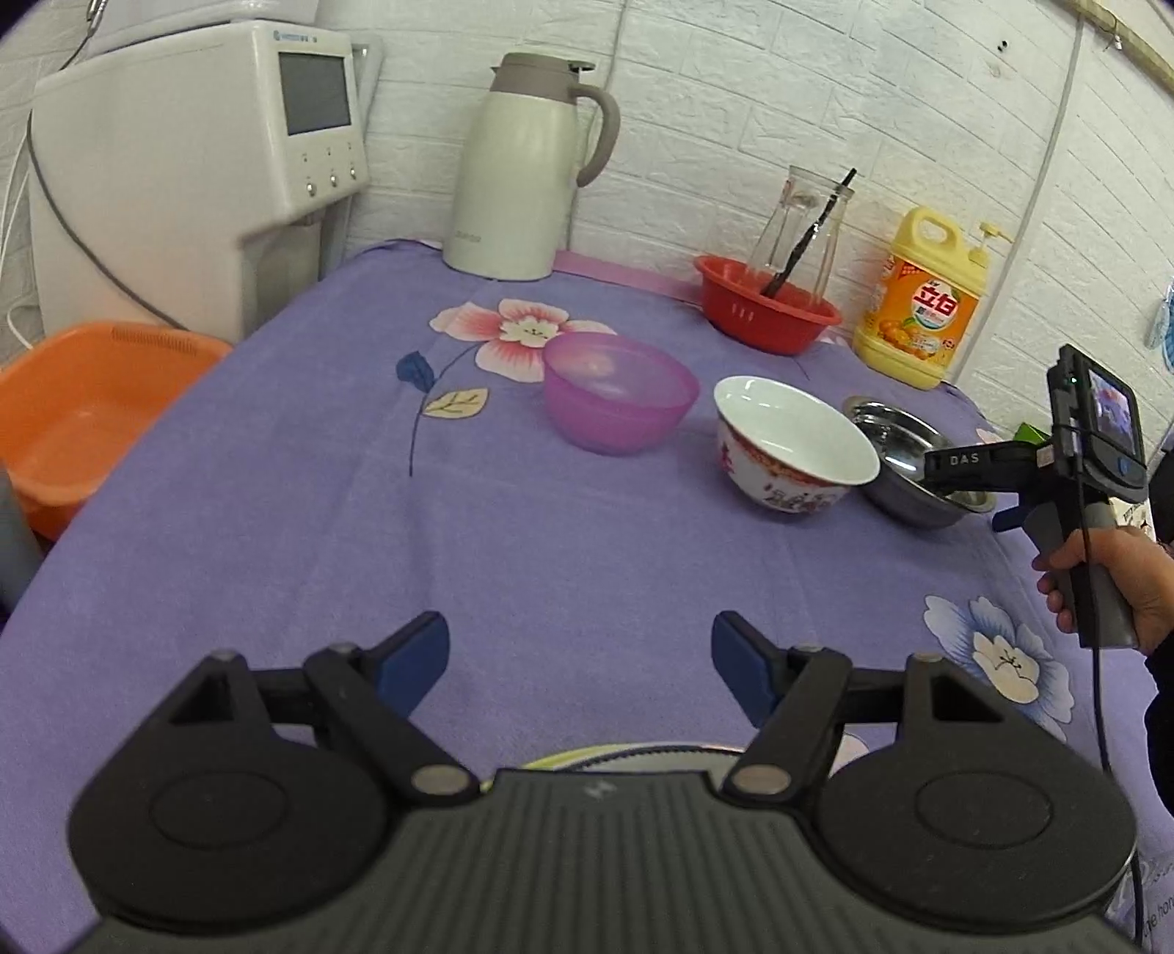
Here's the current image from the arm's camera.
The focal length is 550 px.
[request] If the robot kept only the right half of the image, would the red basket at (776, 326) still be visible?
[reply] yes
[request] To move the white patterned bowl at (800, 428) to the centre of the picture, should it be slid right or left?
[reply] left
[request] If the yellow detergent bottle at (931, 286) were slid sideways to the farther side edge of the photo, which edge would it reach, right or left?
[reply] left
